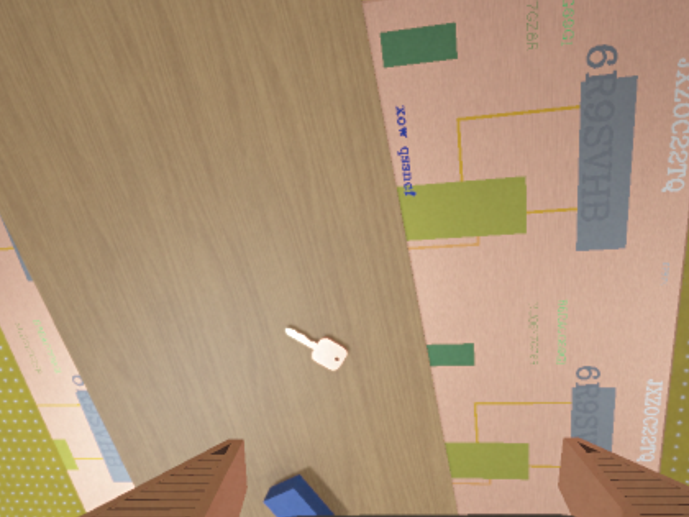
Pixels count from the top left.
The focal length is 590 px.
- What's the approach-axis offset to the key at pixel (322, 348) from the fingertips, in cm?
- about 31.5 cm
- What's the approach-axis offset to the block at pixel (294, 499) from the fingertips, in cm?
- about 33.3 cm
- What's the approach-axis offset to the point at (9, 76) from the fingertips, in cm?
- about 32.4 cm
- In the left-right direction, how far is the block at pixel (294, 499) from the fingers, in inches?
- 3.1 in to the left
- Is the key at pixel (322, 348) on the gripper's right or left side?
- left
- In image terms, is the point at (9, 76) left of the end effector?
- yes
